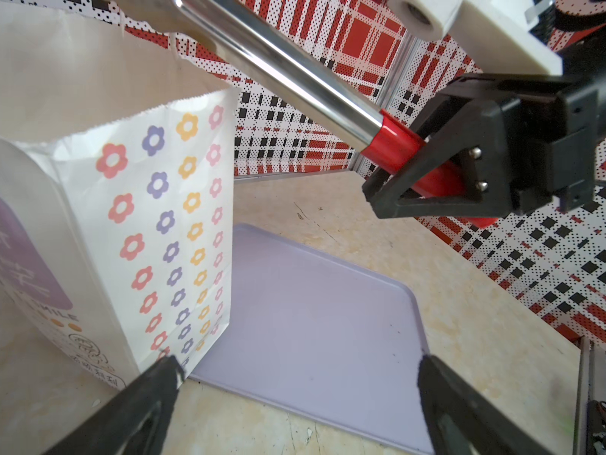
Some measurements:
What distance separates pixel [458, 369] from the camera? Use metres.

0.423 m

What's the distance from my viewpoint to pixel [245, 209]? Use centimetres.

55.2 cm

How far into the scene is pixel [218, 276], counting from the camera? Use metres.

0.248 m

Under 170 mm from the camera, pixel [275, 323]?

no

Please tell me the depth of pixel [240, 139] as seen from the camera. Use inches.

24.9 in

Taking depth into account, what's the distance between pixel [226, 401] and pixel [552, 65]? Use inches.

14.6 in

